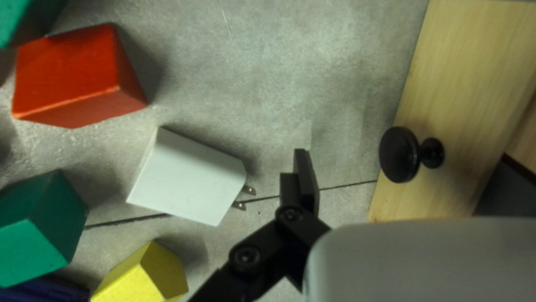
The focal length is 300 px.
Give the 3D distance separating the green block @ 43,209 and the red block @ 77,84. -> 6.5cm
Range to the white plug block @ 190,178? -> 15.5cm
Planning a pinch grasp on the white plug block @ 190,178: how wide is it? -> 5.3cm
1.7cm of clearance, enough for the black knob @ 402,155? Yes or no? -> no
